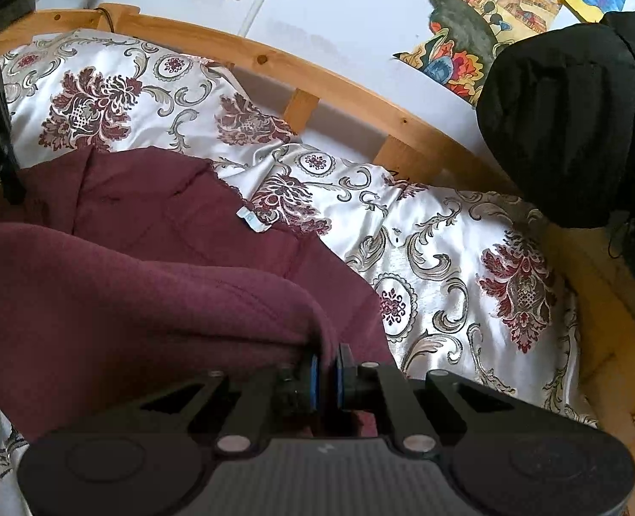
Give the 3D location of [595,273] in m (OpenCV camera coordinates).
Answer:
(0.435, 0.016, 0.353)

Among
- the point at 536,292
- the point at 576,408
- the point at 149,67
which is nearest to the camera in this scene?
the point at 576,408

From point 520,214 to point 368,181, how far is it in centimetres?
25.6

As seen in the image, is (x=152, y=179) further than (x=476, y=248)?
No

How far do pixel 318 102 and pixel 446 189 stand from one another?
0.916 feet

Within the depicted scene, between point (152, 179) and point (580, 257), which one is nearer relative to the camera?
point (152, 179)

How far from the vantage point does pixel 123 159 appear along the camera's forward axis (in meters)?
0.331

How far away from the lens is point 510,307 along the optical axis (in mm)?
347

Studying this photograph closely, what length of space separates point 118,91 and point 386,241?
0.473 meters

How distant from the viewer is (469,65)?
48.7 centimetres

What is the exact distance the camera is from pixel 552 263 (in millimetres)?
389

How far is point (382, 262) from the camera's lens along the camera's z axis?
1.235 ft

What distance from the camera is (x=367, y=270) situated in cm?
36.9

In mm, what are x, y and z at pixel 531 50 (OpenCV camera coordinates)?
(252, -256, 252)

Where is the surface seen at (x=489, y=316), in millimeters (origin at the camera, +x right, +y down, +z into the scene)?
(208, 68, 337)

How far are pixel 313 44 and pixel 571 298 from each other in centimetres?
65.0

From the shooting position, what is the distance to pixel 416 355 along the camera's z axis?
0.977 feet

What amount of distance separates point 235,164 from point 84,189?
21.6 cm

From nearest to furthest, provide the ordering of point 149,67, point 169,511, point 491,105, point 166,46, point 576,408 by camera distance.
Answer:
point 169,511, point 576,408, point 491,105, point 149,67, point 166,46

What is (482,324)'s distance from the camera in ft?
1.076

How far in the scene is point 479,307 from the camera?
13.34 inches

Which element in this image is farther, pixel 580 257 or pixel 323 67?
pixel 323 67

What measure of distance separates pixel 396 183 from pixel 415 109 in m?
0.184
